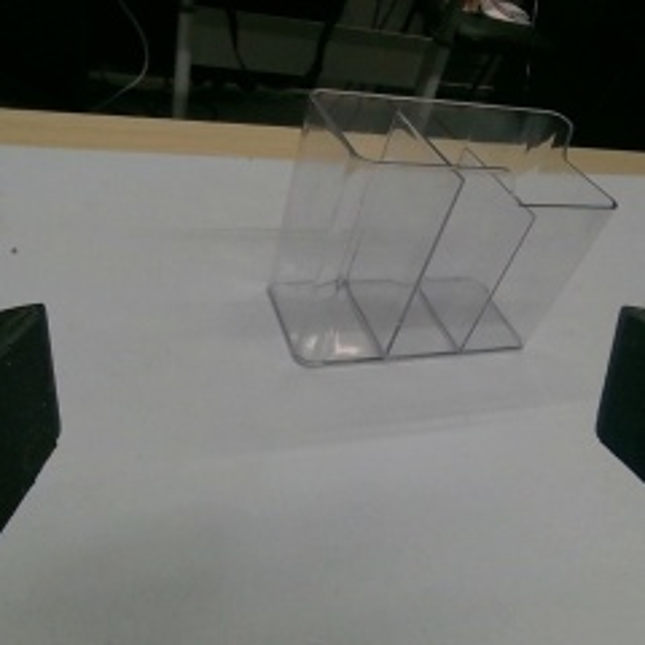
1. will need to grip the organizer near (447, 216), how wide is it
0.135 m.
